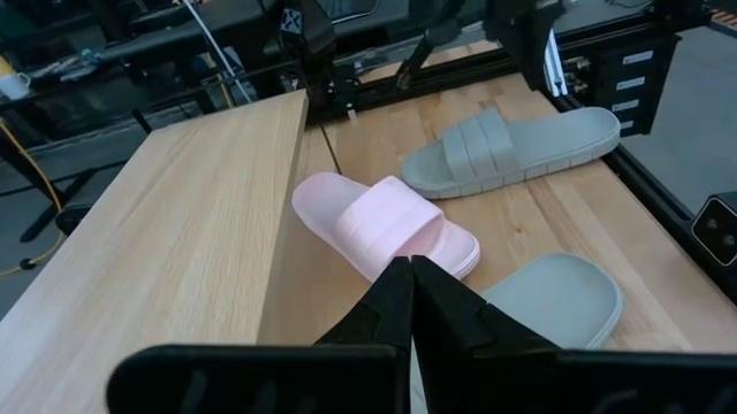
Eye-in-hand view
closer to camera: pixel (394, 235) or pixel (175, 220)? pixel (175, 220)
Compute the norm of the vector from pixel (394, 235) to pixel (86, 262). approximately 25.2 cm
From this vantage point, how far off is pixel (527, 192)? approximately 42.8 cm
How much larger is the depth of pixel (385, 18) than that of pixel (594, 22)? approximately 20.2 cm
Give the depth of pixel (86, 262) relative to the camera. approximately 28.1 cm
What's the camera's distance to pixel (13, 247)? approximately 226.6 cm
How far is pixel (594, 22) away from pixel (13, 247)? approximately 310.6 cm
